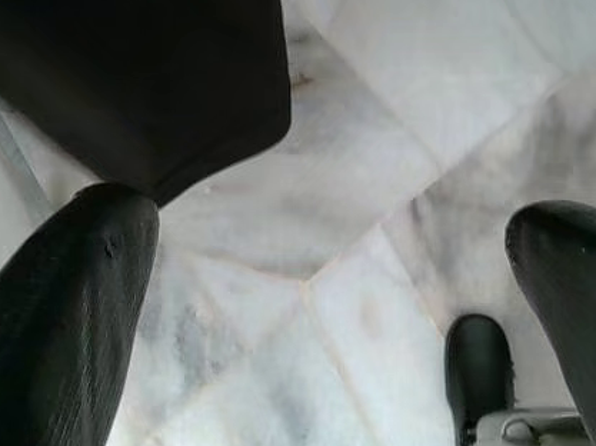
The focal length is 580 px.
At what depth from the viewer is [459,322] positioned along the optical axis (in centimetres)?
64.4

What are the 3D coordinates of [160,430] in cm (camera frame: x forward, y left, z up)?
(70.4, 16.2, -24.5)

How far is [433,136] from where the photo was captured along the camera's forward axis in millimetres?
674

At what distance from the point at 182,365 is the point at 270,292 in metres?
0.138

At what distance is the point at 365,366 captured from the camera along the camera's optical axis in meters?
0.664

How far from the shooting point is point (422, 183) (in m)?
0.670

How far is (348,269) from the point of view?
2.219 ft

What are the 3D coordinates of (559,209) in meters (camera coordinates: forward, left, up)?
(0.090, -0.041, 0.002)

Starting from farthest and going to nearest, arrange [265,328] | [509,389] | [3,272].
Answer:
[265,328]
[509,389]
[3,272]

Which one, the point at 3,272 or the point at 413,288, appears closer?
the point at 3,272

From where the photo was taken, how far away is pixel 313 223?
688 mm

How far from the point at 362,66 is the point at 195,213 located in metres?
0.274

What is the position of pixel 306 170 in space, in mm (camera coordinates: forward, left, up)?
(696, -11, 63)

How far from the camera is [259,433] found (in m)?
0.682

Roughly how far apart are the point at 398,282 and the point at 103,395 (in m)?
0.604

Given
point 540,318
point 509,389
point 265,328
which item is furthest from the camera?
point 265,328

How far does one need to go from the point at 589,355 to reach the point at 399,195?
0.601 metres

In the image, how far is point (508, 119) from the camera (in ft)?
2.168

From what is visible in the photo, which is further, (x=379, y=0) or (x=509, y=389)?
(x=379, y=0)

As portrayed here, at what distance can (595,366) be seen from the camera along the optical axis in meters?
0.079

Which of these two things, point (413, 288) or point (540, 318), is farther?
point (413, 288)

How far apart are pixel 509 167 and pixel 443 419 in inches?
11.36

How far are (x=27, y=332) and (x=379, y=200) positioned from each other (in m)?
0.630
